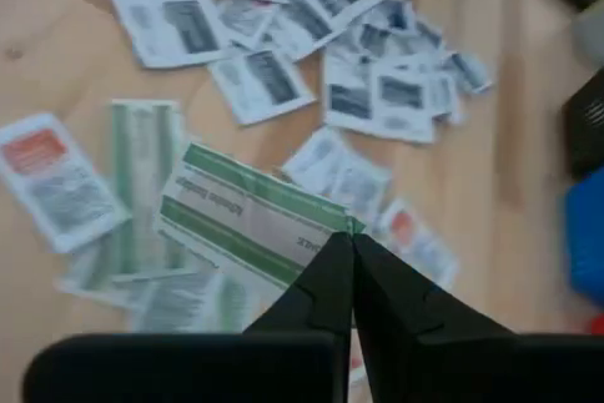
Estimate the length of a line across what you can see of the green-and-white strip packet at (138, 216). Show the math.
Real span ≈ 10.4 cm
Edge pixels: (113, 304), (172, 101)
Span in the image = √((172 - 113)² + (304 - 101)²) = 211 px
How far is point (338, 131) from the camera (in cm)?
26.2
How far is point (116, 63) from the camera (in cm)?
21.1
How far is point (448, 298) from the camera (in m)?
0.069
